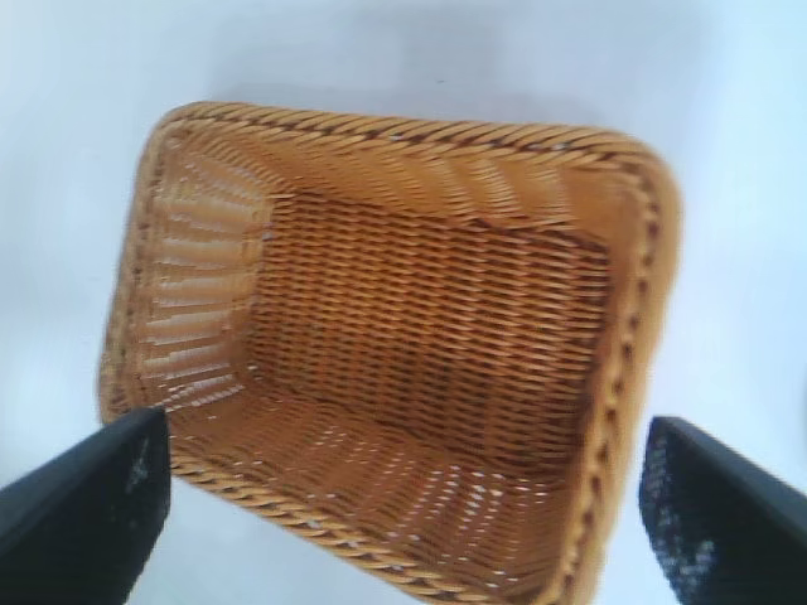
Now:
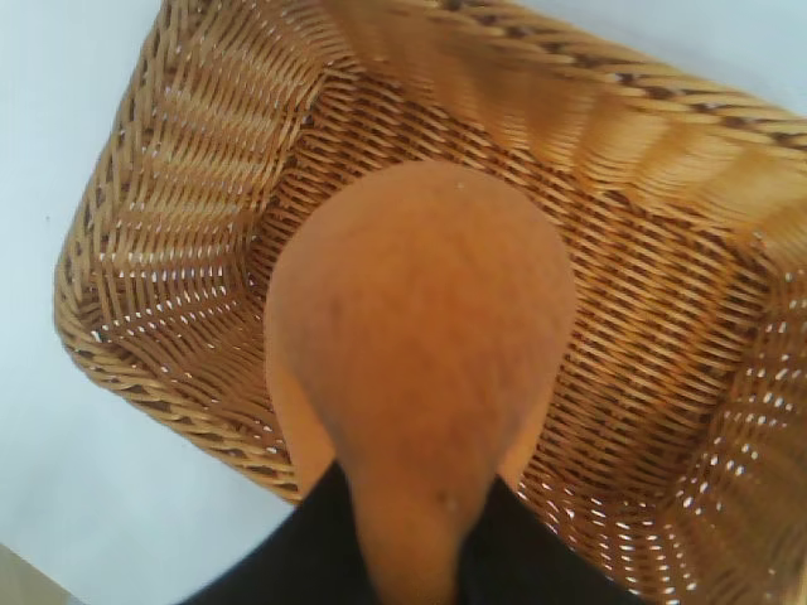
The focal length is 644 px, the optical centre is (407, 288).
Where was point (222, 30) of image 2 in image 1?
[173, 194]
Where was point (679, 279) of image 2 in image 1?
[538, 274]
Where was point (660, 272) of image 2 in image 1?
[523, 273]
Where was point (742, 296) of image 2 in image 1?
[591, 273]
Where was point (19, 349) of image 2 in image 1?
hidden
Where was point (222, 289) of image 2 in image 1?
[227, 376]
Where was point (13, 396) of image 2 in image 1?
hidden
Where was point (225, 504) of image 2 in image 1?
[267, 553]
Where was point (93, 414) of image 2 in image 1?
[174, 500]
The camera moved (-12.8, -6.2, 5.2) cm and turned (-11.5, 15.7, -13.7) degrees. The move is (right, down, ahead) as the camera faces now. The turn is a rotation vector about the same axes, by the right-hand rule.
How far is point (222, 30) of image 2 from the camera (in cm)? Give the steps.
In image 1: (173, 194)
Lens distortion: small
Corrected for the turn = (173, 194) rotated by (11.5, -15.7, 13.7) degrees = (-24, -61)
Shift in x = -24 - 222 = -246 px
Pixels from centre = -24 - 407 = -431 px
Depth = (focal length × move right - pixels from centre × move ahead) / shift = (644 × (-12.8) - (-431) × 5.2) / (-246) = (-8243.2 - (-2241.2)) / (-246) = -6002 / (-246) = 24.4 cm
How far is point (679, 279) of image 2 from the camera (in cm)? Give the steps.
In image 1: (538, 274)
Lens distortion: small
Corrected for the turn = (538, 274) rotated by (11.5, -15.7, 13.7) degrees = (377, 155)
Shift in x = 377 - 679 = -302 px
Pixels from centre = 377 - 407 = -30 px
Depth = (focal length × move right - pixels from centre × move ahead) / shift = (644 × (-12.8) - (-30) × 5.2) / (-302) = (-8243.2 - (-156)) / (-302) = -8087.2 / (-302) = 26.8 cm
